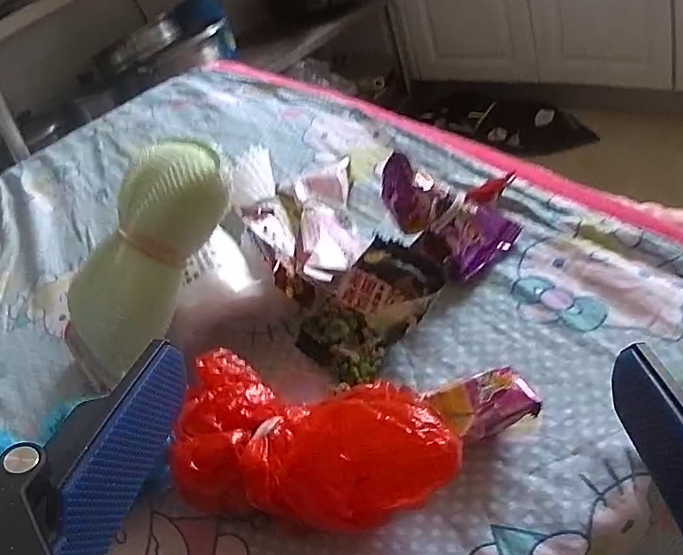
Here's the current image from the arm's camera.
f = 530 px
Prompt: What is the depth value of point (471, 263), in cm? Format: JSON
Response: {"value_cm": 28}

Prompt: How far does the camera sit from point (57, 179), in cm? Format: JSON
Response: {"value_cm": 56}

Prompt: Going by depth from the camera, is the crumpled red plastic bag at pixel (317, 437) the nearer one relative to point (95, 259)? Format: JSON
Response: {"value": true}

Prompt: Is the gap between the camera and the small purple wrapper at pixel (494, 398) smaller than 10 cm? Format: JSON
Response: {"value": false}

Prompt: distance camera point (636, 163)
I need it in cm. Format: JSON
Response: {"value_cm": 116}

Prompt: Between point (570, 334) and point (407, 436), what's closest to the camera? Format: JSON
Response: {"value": "point (407, 436)"}

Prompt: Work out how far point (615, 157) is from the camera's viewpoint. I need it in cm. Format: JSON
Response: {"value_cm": 120}

